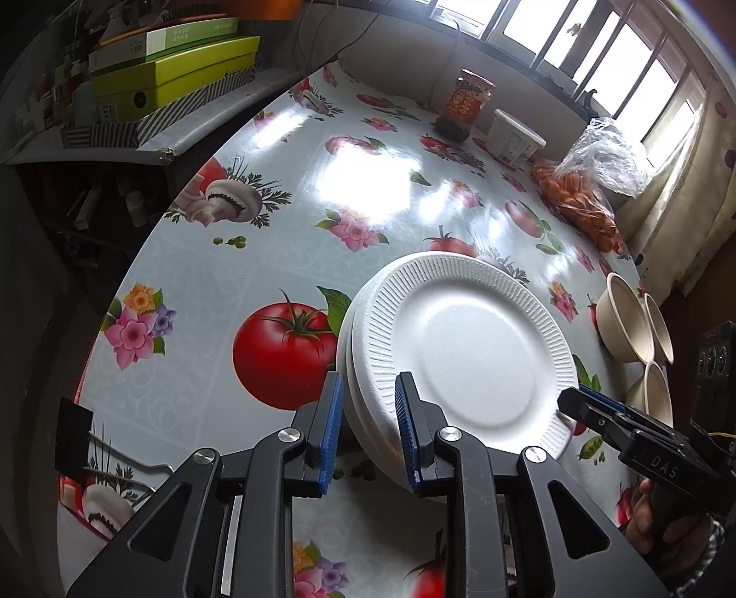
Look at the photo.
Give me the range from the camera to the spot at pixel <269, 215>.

20.7cm

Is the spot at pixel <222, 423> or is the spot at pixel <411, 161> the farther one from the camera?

the spot at pixel <411, 161>

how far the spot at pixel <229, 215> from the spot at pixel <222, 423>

15.5cm

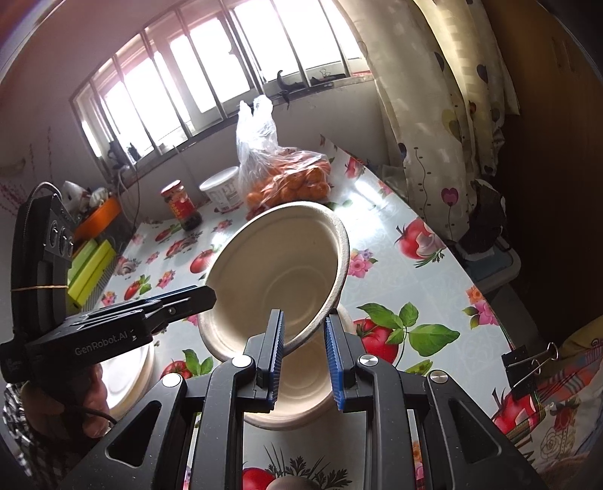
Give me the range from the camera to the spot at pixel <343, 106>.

60.4cm

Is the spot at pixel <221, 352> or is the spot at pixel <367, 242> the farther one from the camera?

the spot at pixel <367, 242>

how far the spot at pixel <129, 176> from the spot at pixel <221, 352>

90.8cm

